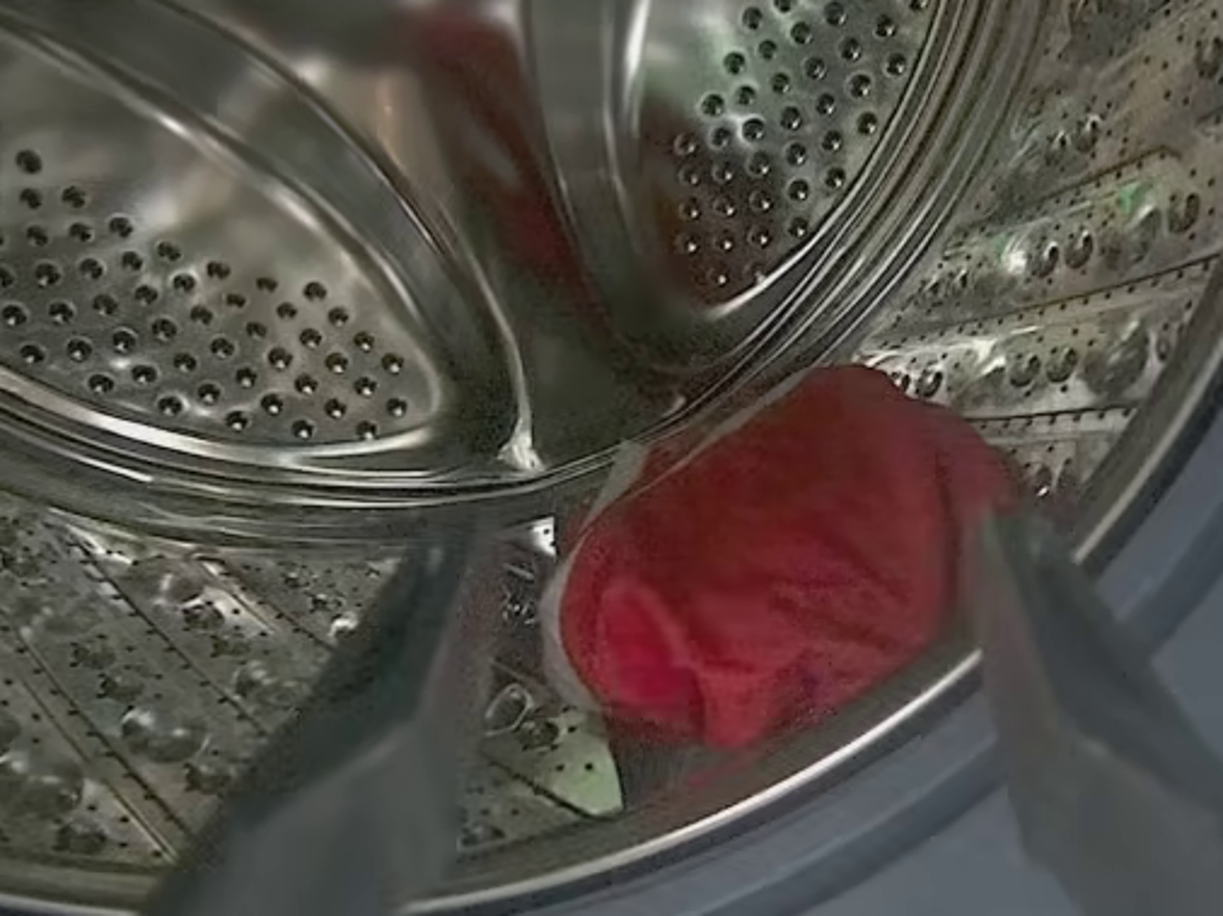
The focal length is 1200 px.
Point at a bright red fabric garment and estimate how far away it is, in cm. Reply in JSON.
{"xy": [791, 603], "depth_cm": 35.9}
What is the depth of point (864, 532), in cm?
37.8
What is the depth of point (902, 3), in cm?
49.7
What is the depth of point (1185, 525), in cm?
22.3
